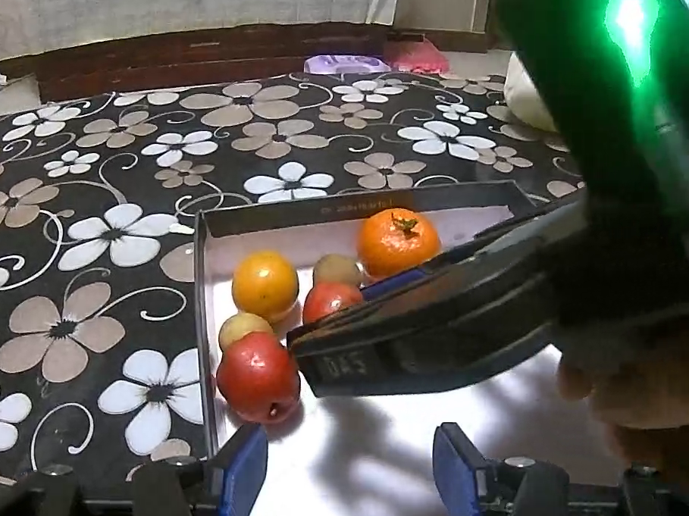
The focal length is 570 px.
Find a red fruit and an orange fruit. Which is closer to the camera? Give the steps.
Red fruit: pixel (258, 373), depth ≈ 21.1 cm
Orange fruit: pixel (396, 239), depth ≈ 27.1 cm
Compare the depths: 21.1 < 27.1
Closer to the camera: red fruit
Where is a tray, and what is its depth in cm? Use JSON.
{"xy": [350, 514], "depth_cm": 20.1}
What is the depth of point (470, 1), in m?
2.025
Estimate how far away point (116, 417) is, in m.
0.229
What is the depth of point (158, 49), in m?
1.581
